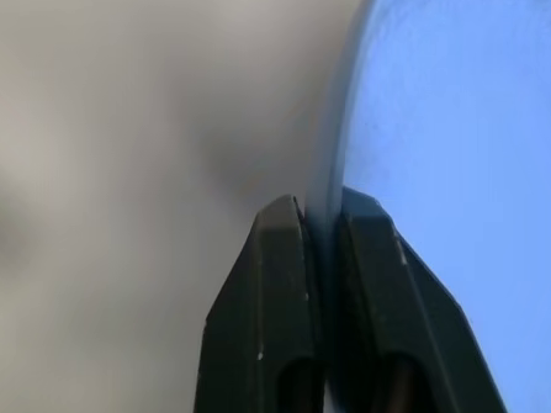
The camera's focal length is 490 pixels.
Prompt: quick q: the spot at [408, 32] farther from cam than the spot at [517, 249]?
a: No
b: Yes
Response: a: No

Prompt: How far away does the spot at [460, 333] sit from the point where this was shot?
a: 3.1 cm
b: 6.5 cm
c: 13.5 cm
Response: b: 6.5 cm

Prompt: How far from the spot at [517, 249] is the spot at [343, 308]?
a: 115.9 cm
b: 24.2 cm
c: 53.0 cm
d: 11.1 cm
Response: d: 11.1 cm

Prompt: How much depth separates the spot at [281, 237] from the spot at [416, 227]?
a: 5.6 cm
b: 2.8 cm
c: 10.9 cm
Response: a: 5.6 cm

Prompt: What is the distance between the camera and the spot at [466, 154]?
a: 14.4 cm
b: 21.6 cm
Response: a: 14.4 cm

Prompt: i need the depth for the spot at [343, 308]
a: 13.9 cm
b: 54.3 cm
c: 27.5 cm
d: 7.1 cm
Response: d: 7.1 cm

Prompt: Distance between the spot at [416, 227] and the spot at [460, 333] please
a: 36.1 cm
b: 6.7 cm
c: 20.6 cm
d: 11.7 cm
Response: b: 6.7 cm

